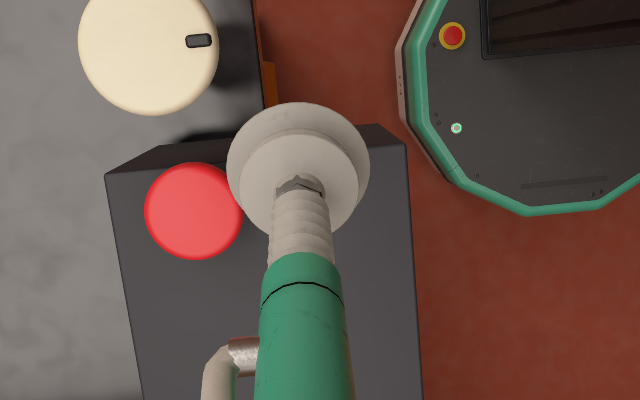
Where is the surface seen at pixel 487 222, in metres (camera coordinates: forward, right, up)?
(1.429, 0.394, -0.053)

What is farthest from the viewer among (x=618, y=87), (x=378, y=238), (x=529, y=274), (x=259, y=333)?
(x=529, y=274)

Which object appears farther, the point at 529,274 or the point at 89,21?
the point at 529,274

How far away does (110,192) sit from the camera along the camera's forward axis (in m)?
0.319

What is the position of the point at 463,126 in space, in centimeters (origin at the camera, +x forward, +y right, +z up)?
(113.0, 26.7, 13.7)

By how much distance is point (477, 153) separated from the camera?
1.141 metres

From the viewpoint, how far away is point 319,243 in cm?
14.2

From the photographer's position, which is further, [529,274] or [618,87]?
[529,274]

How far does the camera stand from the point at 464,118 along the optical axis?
1126mm

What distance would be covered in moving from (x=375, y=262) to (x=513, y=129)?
34.77 inches

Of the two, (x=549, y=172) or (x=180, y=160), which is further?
(x=549, y=172)

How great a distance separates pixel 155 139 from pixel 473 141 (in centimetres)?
81.3

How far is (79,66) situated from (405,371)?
297 millimetres

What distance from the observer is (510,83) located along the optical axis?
1.115m

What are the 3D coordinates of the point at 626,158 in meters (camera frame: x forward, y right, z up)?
(1.150, 0.580, 0.079)

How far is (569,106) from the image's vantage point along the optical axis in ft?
3.695

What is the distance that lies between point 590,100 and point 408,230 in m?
0.939

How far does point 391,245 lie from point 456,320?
1.218 metres

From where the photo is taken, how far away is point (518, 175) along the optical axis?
1.152 metres

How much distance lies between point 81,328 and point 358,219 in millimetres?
259

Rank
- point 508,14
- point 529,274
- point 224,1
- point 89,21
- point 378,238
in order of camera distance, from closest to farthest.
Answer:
point 89,21, point 378,238, point 224,1, point 508,14, point 529,274

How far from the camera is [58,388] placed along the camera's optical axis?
472 mm

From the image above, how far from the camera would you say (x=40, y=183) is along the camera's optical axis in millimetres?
438
